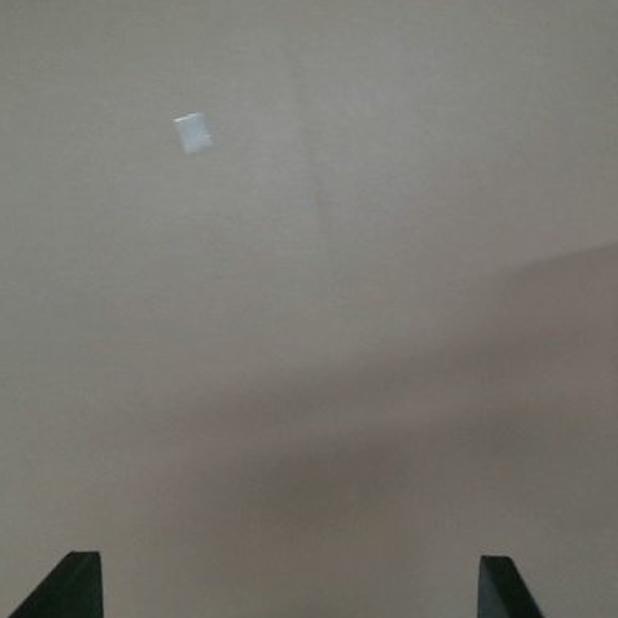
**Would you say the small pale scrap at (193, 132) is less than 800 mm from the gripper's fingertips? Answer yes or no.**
Yes.

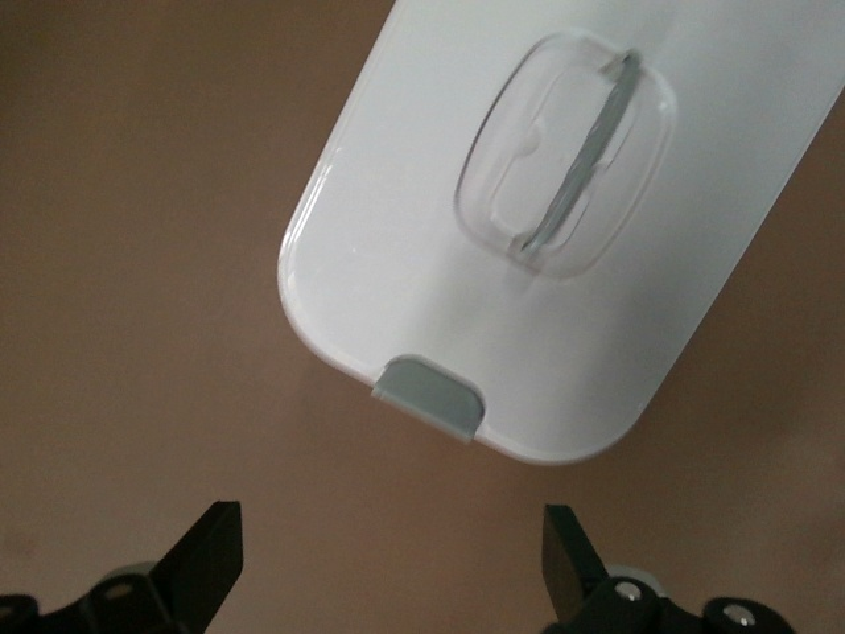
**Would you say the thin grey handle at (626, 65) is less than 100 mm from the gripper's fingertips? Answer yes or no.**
No.

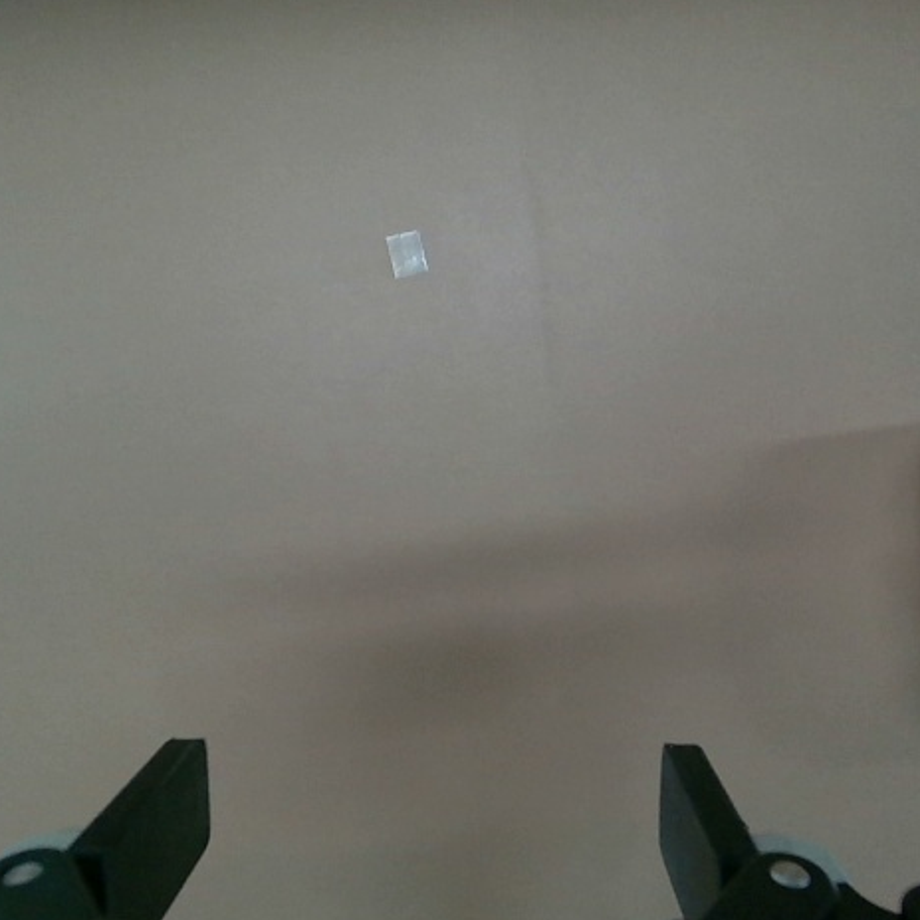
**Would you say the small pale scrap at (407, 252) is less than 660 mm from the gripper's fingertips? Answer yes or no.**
Yes.

